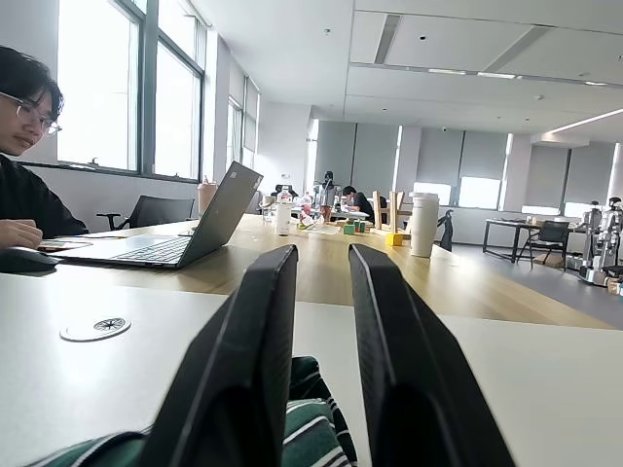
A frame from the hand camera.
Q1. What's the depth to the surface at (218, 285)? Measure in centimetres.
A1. roughly 46.7 centimetres

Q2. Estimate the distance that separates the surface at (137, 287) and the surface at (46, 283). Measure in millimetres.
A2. roughly 118 millimetres

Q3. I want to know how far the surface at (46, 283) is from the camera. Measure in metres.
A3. roughly 0.401 metres

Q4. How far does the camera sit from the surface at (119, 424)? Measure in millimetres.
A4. roughly 200 millimetres

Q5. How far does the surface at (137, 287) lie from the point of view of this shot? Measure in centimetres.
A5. roughly 41.6 centimetres

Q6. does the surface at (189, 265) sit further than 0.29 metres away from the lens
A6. yep

